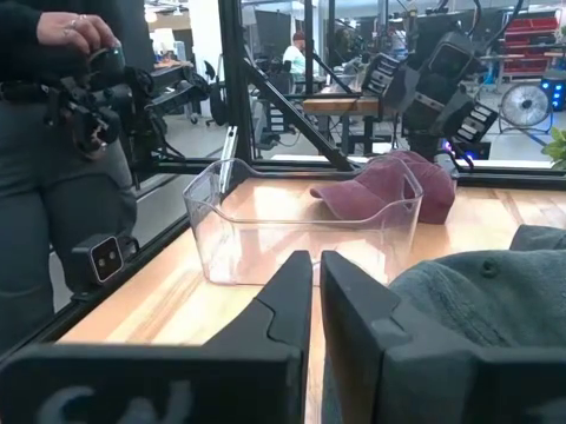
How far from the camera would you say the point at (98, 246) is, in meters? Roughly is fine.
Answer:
0.43 m.
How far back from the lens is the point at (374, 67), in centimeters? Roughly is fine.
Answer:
55 cm.
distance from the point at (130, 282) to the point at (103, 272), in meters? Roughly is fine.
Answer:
0.04 m.
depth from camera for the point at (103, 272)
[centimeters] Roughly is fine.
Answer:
43 cm.
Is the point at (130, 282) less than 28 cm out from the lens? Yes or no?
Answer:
No.
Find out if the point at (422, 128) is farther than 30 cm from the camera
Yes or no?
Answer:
Yes.
